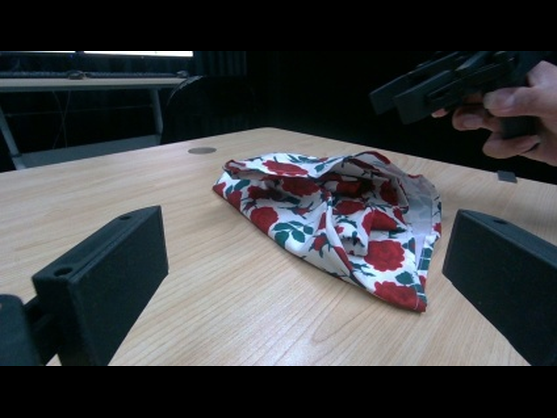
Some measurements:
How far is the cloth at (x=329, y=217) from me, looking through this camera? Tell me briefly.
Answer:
Estimated at 21 centimeters.
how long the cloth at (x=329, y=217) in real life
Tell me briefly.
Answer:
Maybe 17 centimeters.
